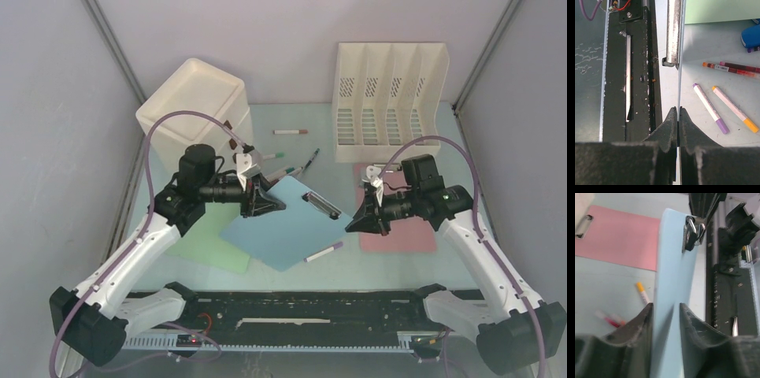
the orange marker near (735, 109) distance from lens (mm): 323
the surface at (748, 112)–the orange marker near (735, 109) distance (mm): 29
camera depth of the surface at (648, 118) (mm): 381
